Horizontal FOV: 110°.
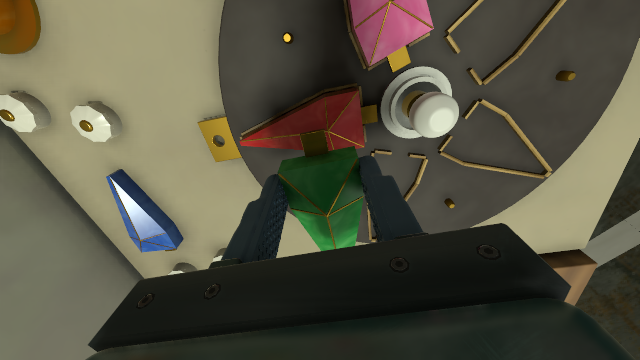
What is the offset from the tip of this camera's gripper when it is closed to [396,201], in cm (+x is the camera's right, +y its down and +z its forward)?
(3.1, 1.0, -5.5)

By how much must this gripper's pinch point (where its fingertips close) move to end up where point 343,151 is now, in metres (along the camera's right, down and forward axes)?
(0.014, -0.017, -0.006)

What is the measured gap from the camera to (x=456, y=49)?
0.593 ft

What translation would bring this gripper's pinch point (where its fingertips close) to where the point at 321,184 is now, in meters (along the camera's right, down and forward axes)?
(0.000, 0.004, -0.014)

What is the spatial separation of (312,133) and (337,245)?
7.9 cm

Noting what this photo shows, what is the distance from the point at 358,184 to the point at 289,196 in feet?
0.15

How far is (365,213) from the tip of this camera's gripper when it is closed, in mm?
134

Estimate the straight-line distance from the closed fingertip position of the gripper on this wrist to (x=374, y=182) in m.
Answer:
0.05

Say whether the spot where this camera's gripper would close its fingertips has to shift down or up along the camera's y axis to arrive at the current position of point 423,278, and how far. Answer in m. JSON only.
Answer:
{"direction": "down", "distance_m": 0.024}

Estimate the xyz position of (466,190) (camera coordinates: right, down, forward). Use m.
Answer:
(0.162, 0.012, 0.252)

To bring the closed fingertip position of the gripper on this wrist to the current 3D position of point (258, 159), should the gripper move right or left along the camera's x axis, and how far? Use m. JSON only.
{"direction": "left", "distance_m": 0.065}

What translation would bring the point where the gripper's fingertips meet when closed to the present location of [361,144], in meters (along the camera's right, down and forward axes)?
(0.036, -0.031, 0.055)

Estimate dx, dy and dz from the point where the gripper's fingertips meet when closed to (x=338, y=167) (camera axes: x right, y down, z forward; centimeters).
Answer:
(1.0, -0.6, -1.6)

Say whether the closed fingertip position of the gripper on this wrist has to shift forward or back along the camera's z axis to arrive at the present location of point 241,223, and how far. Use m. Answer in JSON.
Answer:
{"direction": "back", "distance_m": 0.042}

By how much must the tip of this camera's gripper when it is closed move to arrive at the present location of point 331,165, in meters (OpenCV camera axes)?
(0.006, -0.007, -0.016)

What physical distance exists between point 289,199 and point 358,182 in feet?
0.15

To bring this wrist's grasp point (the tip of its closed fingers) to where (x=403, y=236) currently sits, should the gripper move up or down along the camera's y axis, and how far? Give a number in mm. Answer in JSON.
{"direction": "down", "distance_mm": 21}

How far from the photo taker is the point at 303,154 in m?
0.23

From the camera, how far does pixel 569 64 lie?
0.19 meters

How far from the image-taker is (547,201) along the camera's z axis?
0.899 feet
